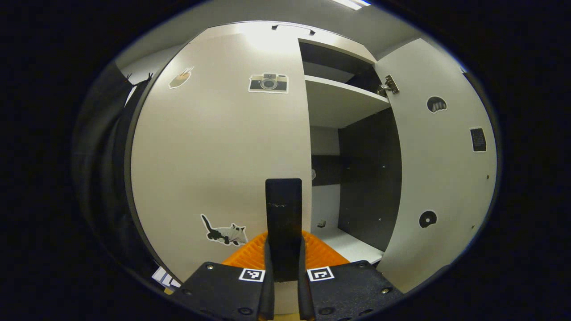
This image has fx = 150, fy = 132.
Given pixel 396,109 and pixel 293,208, return the one closer to the camera.
Answer: pixel 293,208
Determine the distance from pixel 396,109 to pixel 293,208. Give it in centimeters.
Answer: 32.9 cm
Give the 3D distance separating pixel 347,116 and pixel 200,182. Give it in centimeters.
Answer: 39.1 cm
Can you tell if pixel 347,116 is closer to the camera than pixel 200,182? Yes or no?
Answer: no
Which object lies further away from the lens, pixel 287,257 or pixel 246,68?
Answer: pixel 246,68
How far into the scene is pixel 208,141, counting from the camera, in centimeters?
Answer: 13.6 cm
What's the spatial distance between pixel 246,68 and pixel 208,141, in centimeters?
Answer: 12.8 cm
